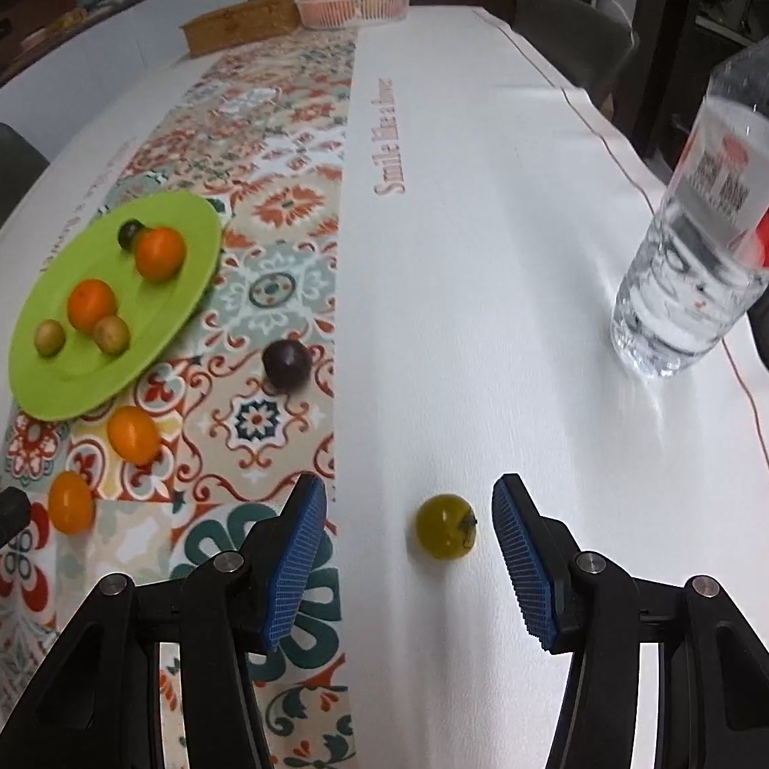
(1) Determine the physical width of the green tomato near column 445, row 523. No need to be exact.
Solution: 26 millimeters
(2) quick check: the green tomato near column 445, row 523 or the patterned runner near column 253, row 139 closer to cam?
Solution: the green tomato
